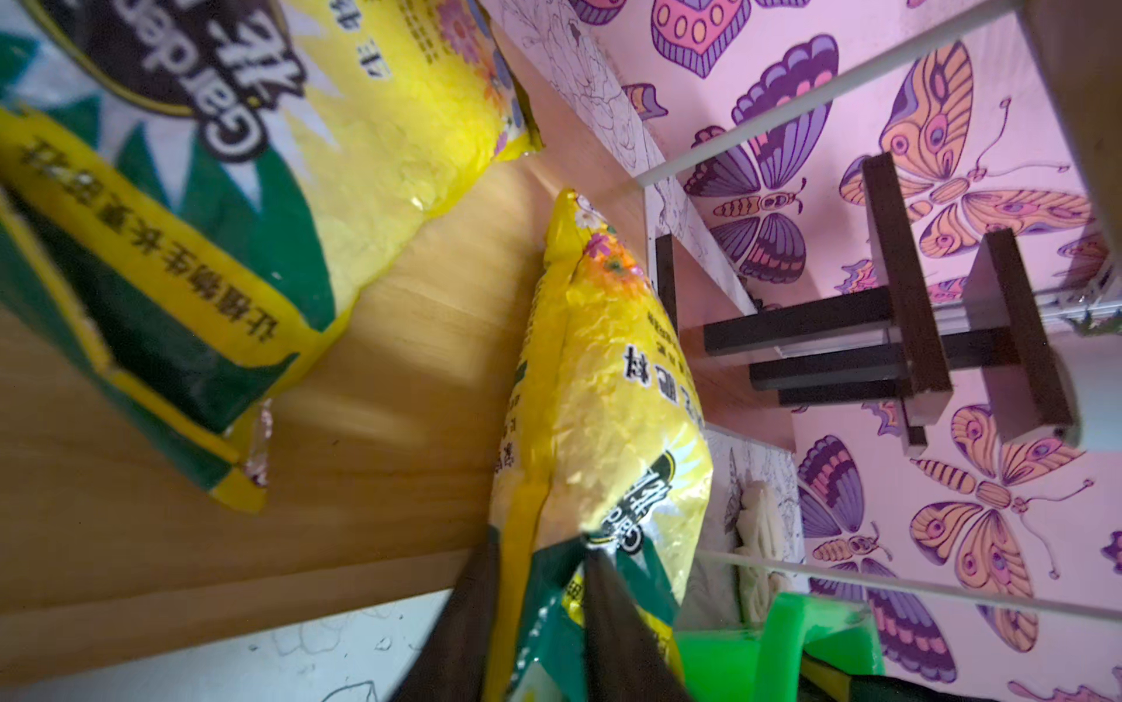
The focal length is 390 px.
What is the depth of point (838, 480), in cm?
67.7
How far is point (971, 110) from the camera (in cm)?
37.6
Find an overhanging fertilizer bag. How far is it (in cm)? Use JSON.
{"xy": [605, 466], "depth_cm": 9.4}
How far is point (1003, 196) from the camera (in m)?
0.458
